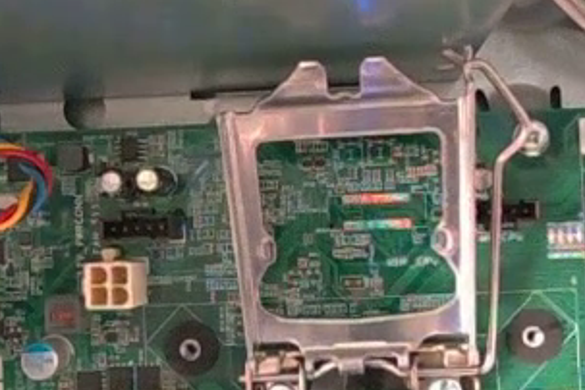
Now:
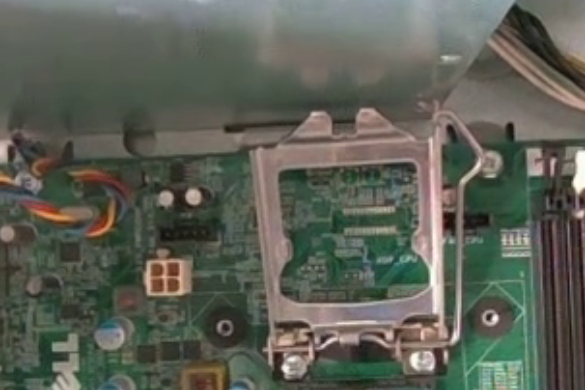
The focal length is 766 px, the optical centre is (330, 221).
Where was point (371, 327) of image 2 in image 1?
[379, 349]
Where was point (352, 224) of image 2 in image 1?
[354, 216]
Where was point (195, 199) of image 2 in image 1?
[150, 183]
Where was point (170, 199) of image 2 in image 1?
[117, 183]
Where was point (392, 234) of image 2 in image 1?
[407, 229]
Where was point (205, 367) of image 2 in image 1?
out of view
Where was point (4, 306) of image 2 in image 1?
out of view
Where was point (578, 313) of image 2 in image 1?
out of view
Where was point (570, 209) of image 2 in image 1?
out of view
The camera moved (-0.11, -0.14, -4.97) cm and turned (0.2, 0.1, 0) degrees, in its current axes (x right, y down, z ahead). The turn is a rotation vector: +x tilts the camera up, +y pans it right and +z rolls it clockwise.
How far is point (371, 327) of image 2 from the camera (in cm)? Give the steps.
Match in image 1: (379, 349)
Lens distortion: small
With the camera's turn undone = (379, 349) rotated by (-0.2, -0.1, 0) degrees = (378, 352)
Parallax in y = 352 - 327 = 25 px
Pixels from centre = 352 - 221 = 131 px
Depth = (focal length * move down - pixels from centre * move ahead) / parallax = (766 * (-0.14) - 131 * (-4.97)) / 25 = (-107.24 - (-651.07)) / 25 = 543.83 / 25 = 21.8 cm
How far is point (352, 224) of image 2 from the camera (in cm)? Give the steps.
Match in image 1: (354, 216)
Lens distortion: small
With the camera's turn undone = (354, 216) rotated by (-0.2, -0.1, 0) degrees = (353, 219)
Parallax in y = 219 - 224 = -5 px, too small to triangulate
Depth by eye ~ 22.0 cm
